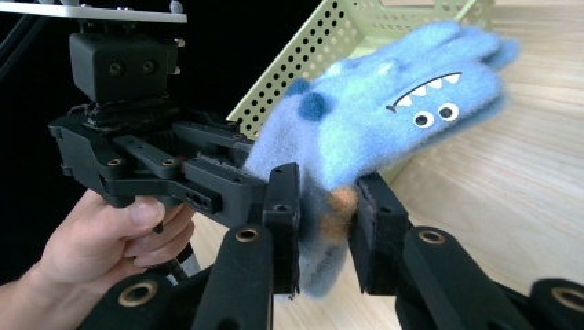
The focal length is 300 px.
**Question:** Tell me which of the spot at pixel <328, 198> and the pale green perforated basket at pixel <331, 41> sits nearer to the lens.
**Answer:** Closer: the spot at pixel <328, 198>

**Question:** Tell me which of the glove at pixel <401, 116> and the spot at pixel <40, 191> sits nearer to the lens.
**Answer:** Closer: the glove at pixel <401, 116>

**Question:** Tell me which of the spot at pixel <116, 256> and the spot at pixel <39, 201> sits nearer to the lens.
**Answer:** Closer: the spot at pixel <116, 256>

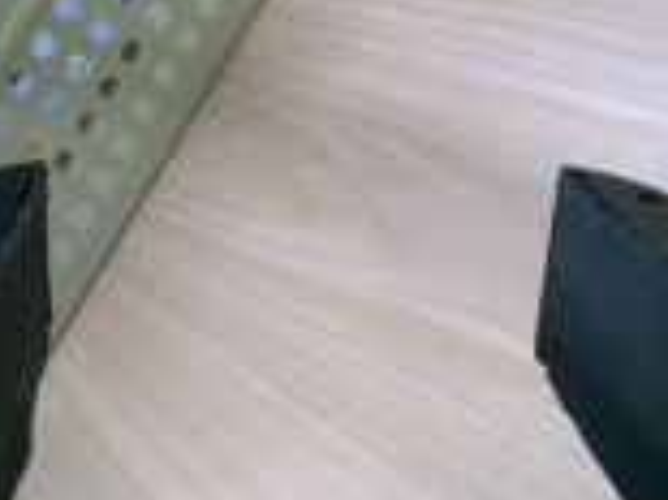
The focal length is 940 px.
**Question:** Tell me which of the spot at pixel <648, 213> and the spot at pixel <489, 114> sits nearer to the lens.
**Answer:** Closer: the spot at pixel <648, 213>

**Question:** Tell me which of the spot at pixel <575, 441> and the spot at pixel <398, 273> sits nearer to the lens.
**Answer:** Closer: the spot at pixel <575, 441>

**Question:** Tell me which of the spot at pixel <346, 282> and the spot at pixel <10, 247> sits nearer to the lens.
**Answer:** Closer: the spot at pixel <10, 247>

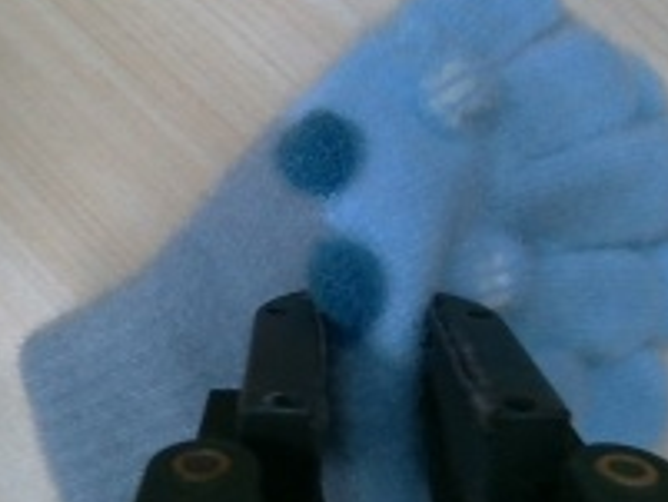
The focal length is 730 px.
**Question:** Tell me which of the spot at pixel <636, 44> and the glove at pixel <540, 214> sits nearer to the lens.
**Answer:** Closer: the glove at pixel <540, 214>

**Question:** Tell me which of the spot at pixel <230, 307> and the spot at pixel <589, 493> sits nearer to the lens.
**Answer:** Closer: the spot at pixel <589, 493>

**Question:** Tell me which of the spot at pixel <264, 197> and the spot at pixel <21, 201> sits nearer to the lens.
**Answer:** Closer: the spot at pixel <264, 197>

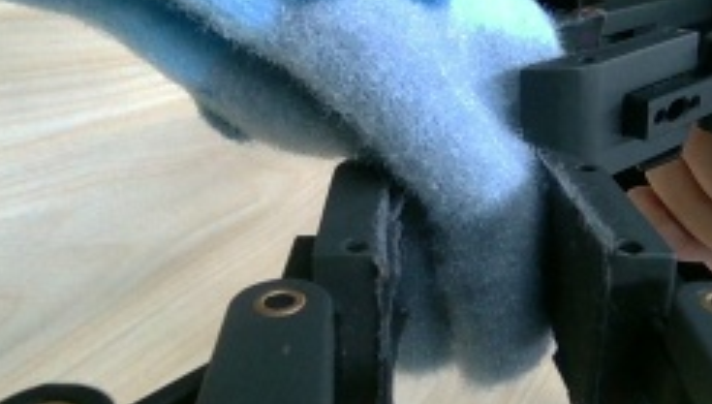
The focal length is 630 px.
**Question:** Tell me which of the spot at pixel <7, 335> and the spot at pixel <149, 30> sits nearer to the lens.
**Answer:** Closer: the spot at pixel <149, 30>

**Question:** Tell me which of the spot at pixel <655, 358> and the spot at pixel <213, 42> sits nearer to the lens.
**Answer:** Closer: the spot at pixel <655, 358>

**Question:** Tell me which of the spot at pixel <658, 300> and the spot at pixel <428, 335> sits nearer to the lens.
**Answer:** Closer: the spot at pixel <658, 300>

